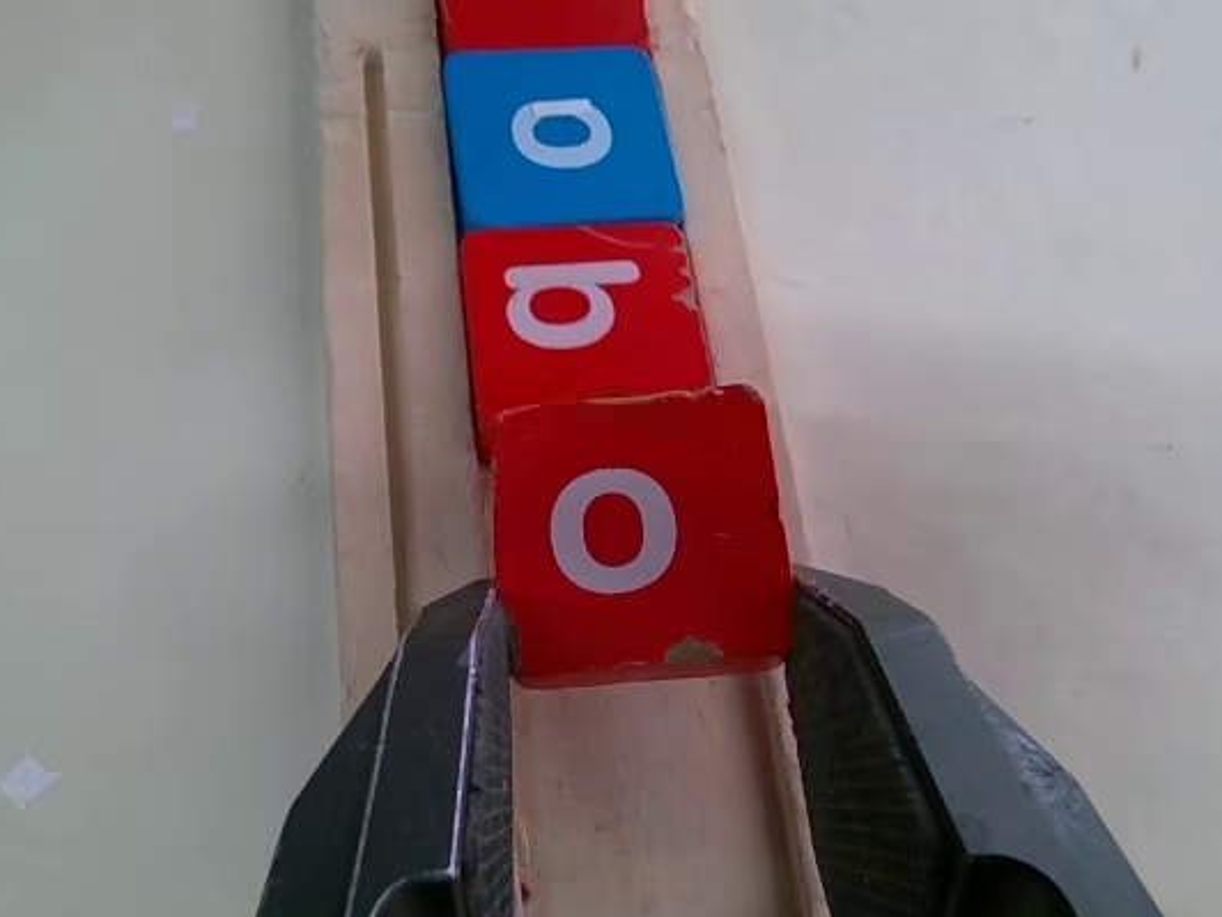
Depth to the blue block at x=584, y=109, please. Tell me briefly. 13.2 cm or so.
Jaw opening for the blue block at x=584, y=109? Tell me briefly. Just about 3.1 cm.
